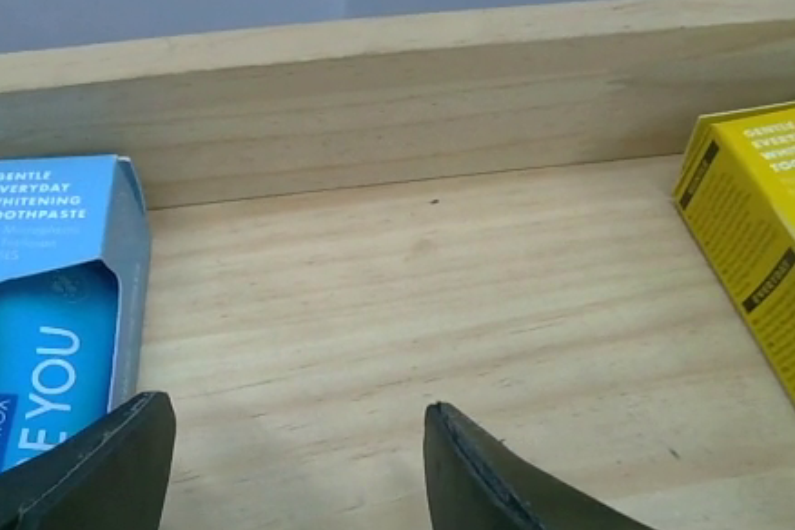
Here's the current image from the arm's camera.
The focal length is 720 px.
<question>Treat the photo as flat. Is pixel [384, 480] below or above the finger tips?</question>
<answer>Below</answer>
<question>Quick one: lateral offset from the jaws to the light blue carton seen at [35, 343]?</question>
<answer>Left 2.4 in</answer>
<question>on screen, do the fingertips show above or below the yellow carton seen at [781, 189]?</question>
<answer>Below</answer>
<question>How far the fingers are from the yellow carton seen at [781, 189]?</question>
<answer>5.3 in</answer>
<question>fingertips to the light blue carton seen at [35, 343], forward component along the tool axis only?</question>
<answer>0.7 in</answer>
